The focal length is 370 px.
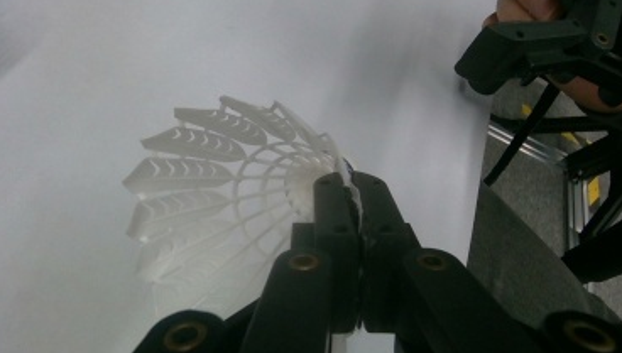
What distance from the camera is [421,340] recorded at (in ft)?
0.216

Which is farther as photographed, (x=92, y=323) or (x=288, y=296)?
(x=92, y=323)

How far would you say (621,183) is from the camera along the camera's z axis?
3.567 ft

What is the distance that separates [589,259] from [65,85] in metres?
0.578

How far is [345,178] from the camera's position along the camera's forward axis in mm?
124

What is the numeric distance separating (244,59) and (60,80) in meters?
0.100

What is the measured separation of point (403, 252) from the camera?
0.252 ft

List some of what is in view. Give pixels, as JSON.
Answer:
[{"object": "white shuttlecock", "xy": [223, 190]}]

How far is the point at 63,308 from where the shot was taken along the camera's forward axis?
150mm

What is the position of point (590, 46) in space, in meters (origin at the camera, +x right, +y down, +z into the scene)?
(0.103, -0.048, 0.134)

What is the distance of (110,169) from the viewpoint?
7.03 inches

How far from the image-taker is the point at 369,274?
0.078m

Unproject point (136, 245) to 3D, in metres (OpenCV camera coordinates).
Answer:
(-0.080, 0.032, 0.167)

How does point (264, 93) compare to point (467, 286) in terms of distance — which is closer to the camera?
point (467, 286)

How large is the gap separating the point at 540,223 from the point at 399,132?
114.7 centimetres

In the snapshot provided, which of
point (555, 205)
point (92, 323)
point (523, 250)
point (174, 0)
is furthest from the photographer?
point (555, 205)

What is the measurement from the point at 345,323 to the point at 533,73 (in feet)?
0.379

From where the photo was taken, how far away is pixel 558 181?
1261mm
